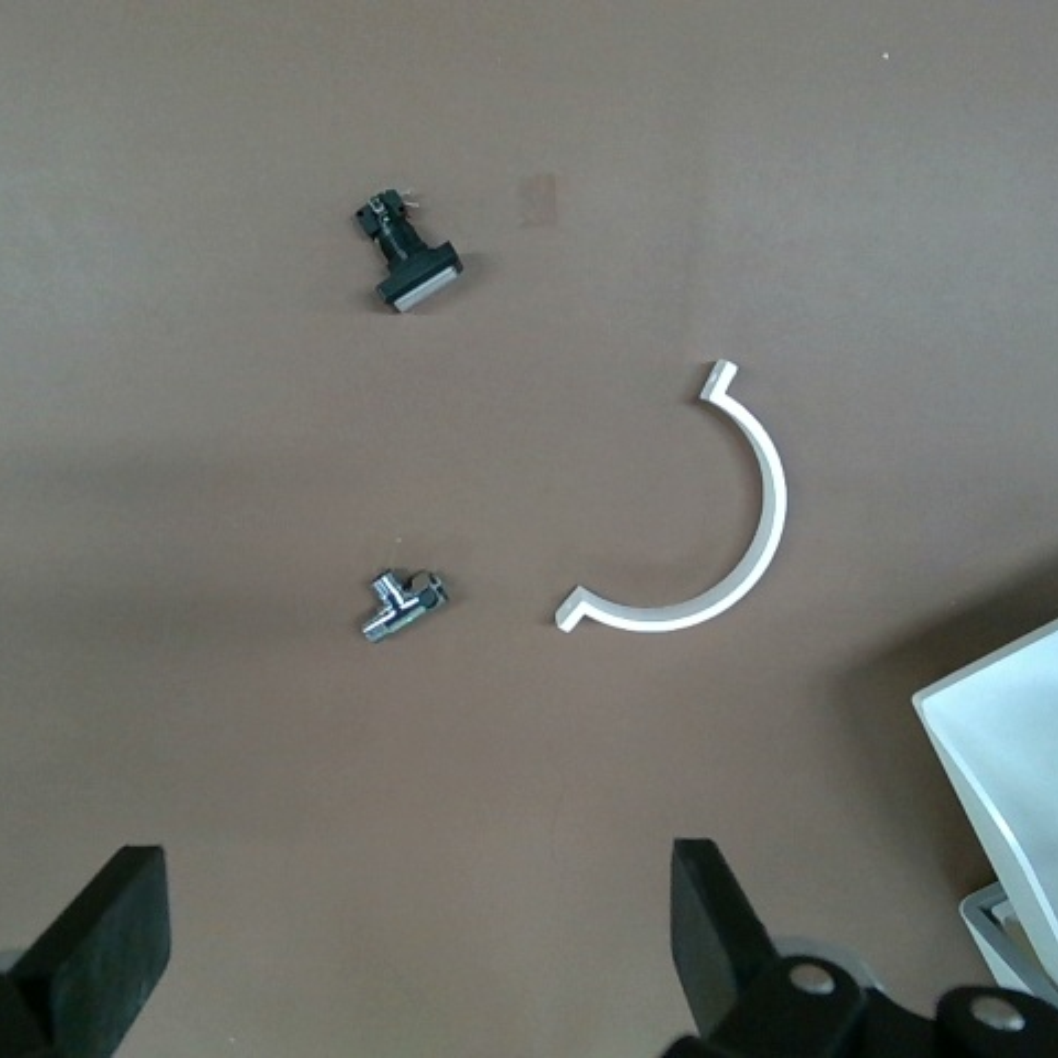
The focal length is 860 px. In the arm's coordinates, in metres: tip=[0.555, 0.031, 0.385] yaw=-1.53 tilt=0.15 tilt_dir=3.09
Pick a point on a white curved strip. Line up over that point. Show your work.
White curved strip: at (635, 618)
Where the gripper would land: (470, 491)
Error right in the picture ≈ 0.105 m
Error up in the picture ≈ -0.081 m
Picture right, in the arm's axes = (cos(yaw), sin(yaw)) = (cos(-1.53), sin(-1.53)) = (0.041, -0.999)
Picture up, in the arm's axes = (-sin(yaw), cos(yaw)) = (0.999, 0.041)
Move = error right · picture right + error up · picture up = 0.105 · (0.041, -0.999) + (-0.081) · (0.999, 0.041) = (-0.077, -0.108) m
New position = tip + move = (0.555, 0.031) + (-0.077, -0.108) = (0.478, -0.077) m
Distance to move = √((-0.077)² + (-0.108)²) = 0.133 m
Lined up before the move (within 0.02 m)? 0.133 ≥ 0.02, so no
